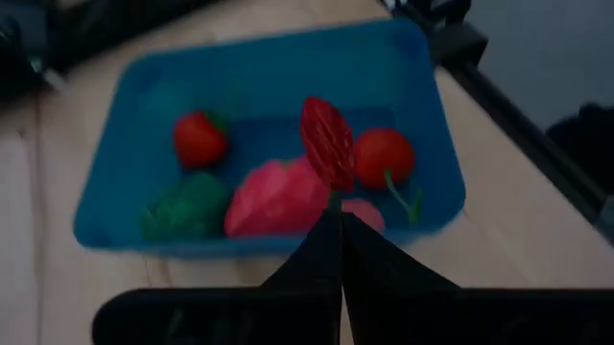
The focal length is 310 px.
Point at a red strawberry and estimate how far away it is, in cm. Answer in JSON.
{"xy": [200, 141], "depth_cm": 21.1}
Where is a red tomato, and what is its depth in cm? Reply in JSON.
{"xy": [384, 157], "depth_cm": 19.3}
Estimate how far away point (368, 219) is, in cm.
17.0
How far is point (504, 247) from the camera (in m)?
0.187
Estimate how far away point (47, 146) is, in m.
0.286
